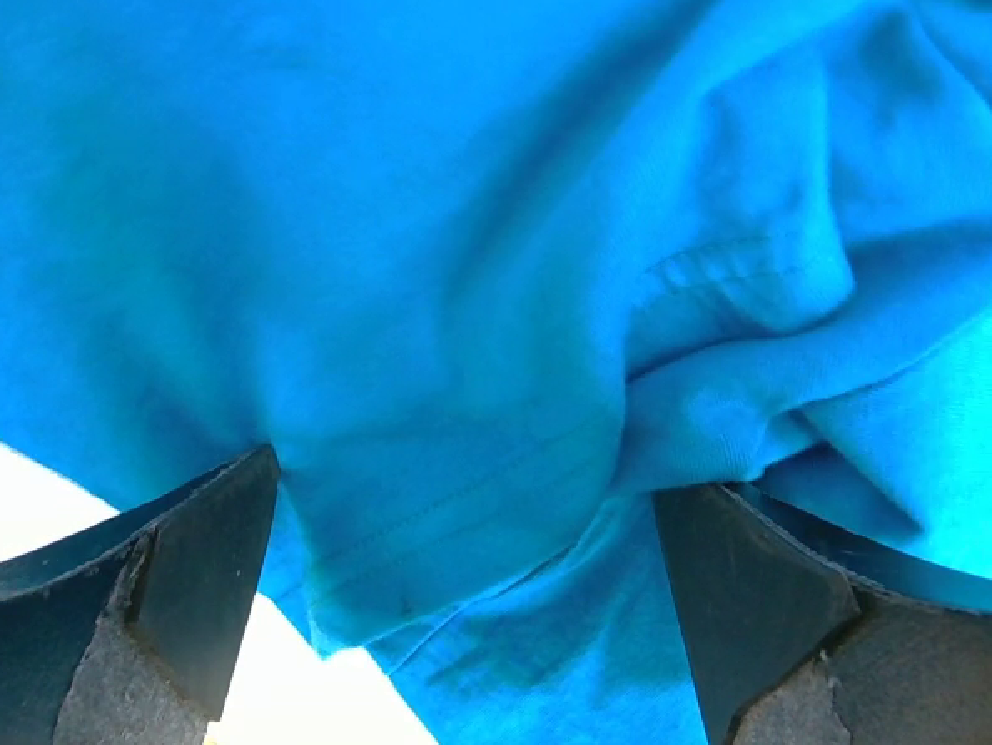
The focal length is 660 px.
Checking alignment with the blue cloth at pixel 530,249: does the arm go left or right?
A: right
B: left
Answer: A
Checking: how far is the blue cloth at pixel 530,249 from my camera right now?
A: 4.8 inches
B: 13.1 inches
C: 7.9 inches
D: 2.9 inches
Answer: A
